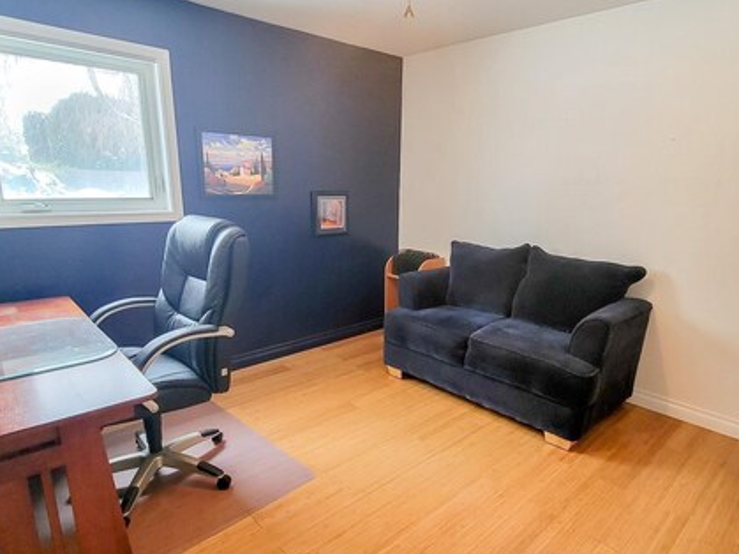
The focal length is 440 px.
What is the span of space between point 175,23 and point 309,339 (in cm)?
230

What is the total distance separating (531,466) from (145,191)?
275cm

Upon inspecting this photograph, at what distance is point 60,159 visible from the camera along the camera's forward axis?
263 cm

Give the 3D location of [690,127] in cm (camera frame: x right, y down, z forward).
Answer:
(178, -82, 234)

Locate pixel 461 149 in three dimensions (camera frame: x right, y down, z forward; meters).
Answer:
(0.76, -1.02, 3.56)

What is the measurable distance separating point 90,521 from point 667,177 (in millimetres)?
3075

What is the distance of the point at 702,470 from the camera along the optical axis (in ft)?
6.63

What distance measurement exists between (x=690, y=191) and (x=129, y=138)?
3269 mm

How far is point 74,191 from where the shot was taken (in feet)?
8.83

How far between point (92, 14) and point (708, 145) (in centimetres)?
337

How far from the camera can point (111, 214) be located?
2.76 meters

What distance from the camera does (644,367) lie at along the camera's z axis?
8.62 ft

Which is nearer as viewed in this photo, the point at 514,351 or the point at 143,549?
the point at 143,549

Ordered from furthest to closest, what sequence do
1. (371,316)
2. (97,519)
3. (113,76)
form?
(371,316) > (113,76) > (97,519)

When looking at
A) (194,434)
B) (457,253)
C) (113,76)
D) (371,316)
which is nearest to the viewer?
(194,434)

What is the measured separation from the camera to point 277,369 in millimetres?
3305

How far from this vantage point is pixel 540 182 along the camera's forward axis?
10.0 feet

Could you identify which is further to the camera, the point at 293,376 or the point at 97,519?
the point at 293,376

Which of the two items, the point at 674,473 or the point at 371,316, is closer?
the point at 674,473

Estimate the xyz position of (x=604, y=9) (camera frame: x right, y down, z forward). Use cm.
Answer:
(141, -159, 260)

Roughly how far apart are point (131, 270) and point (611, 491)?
288 centimetres

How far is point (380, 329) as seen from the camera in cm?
420

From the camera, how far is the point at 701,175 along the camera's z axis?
2309mm
